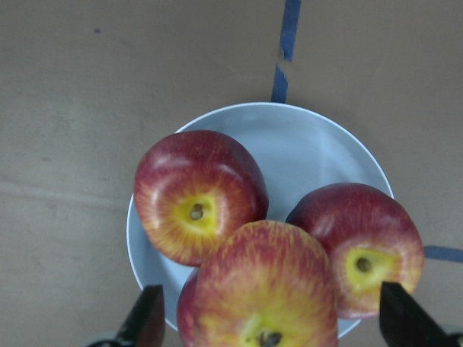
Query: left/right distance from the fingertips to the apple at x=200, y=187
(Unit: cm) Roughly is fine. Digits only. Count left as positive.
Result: 3
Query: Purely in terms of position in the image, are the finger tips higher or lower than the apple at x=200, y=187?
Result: lower
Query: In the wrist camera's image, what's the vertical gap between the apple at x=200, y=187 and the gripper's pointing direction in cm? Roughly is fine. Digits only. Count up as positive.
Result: 4
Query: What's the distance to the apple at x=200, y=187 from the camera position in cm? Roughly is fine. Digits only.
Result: 18
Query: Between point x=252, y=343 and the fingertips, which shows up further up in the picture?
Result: the fingertips
